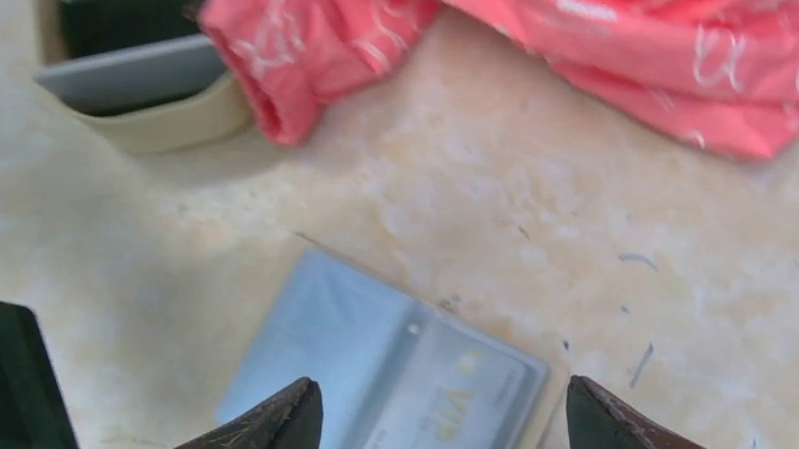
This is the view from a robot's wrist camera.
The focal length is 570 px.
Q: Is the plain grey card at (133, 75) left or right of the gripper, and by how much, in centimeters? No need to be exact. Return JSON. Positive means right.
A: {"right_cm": -15}
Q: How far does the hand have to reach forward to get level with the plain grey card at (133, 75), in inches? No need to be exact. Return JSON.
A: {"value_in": 7}
